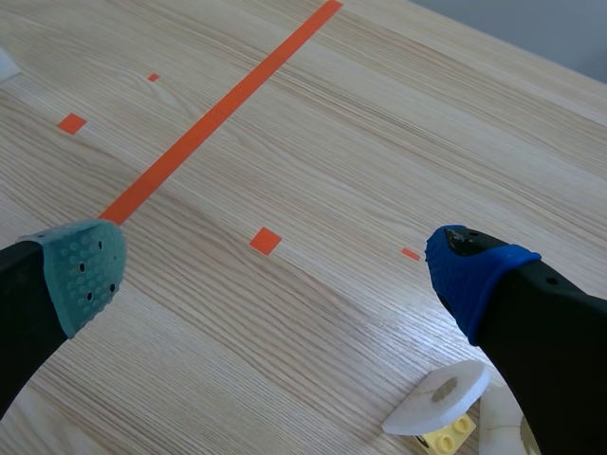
What's the difference between how far point <464, 164> is and how far point <241, 326> is from the camera? Answer: about 0.088 m
camera to point <344, 354> distance pls Answer: about 0.269 m
i need the depth for point <338, 331> Answer: about 0.276 m
Which one's nearer, point <223, 50> or point <32, 208>? Answer: point <32, 208>
distance camera point <420, 76> Answer: about 0.413 m
